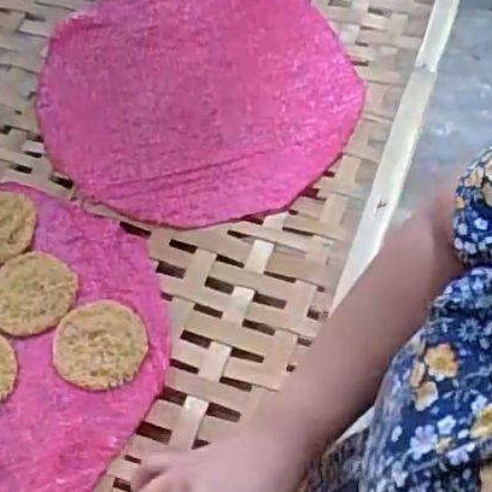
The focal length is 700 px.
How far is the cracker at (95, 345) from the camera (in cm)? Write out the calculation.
Edges: (52, 345), (148, 345)
Actual size ≈ 8.3 cm
Size in the image = 148 − 52 = 96 px
Depth = focal length × actual size ÷ size in the image = 700 × 8.3 ÷ 96 = 60.5 cm
